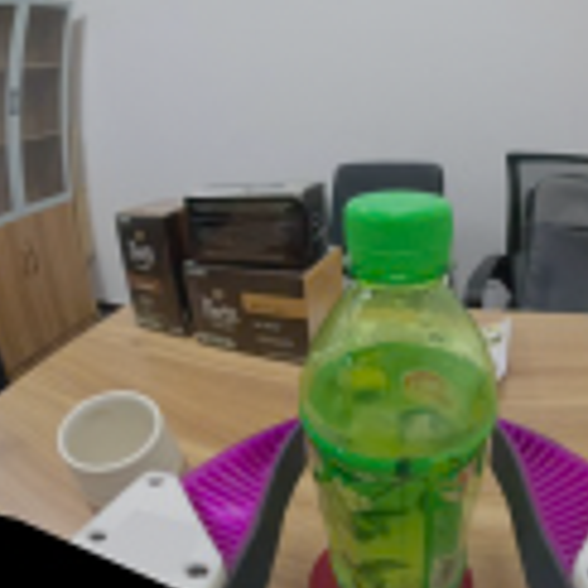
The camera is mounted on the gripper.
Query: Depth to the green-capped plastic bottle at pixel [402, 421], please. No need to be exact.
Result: 4 in
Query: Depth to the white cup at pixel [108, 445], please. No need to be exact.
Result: 10 in
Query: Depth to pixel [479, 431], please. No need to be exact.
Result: 4 in
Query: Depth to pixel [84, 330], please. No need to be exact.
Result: 90 in
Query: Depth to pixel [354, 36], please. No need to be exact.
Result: 53 in
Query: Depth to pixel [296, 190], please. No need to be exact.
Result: 14 in
